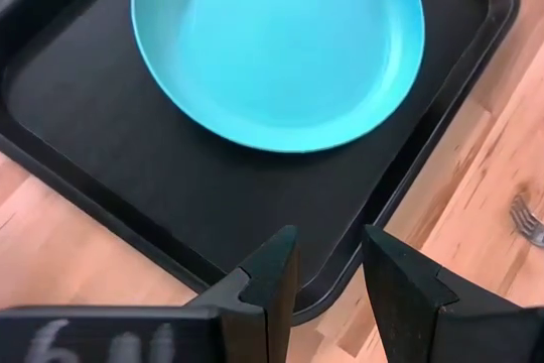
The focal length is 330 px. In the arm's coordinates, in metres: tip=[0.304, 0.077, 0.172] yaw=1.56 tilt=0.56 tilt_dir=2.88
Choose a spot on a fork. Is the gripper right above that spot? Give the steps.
Fork: at (533, 230)
Where the gripper would land: (283, 244)
Gap right in the image: about 0.258 m
Gap up in the image: about 0.014 m
Image right, in the arm's axes = (cos(yaw), sin(yaw)) = (cos(1.56), sin(1.56)) = (0.011, 1.000)
Image up, in the arm's axes = (-sin(yaw), cos(yaw)) = (-1.000, 0.011)
Move = gap right * image right + gap up * image up = 0.258 * (0.011, 1.000) + 0.014 * (-1.000, 0.011) = (-0.011, 0.258) m
New position = tip + move = (0.304, 0.077) + (-0.011, 0.258) = (0.293, 0.335) m
Length of the move = sqrt((-0.011)^2 + 0.258^2) = 0.258 m
Lined up (within 0.02 m)? 0.258 >= 0.02, so no
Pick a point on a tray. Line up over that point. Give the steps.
Tray: at (192, 195)
Where the gripper would land: (283, 244)
Gap right in the image: about -0.078 m
Gap up in the image: about 0.042 m
Image right, in the arm's axes = (cos(yaw), sin(yaw)) = (cos(1.56), sin(1.56)) = (0.011, 1.000)
Image up, in the arm's axes = (-sin(yaw), cos(yaw)) = (-1.000, 0.011)
Move = gap right * image right + gap up * image up = -0.078 * (0.011, 1.000) + 0.042 * (-1.000, 0.011) = (-0.043, -0.078) m
New position = tip + move = (0.304, 0.077) + (-0.043, -0.078) = (0.261, -0.001) m
Length of the move = sqrt((-0.043)^2 + (-0.078)^2) = 0.089 m
Lined up before moving (within 0.02 m)? 0.089 >= 0.02, so no
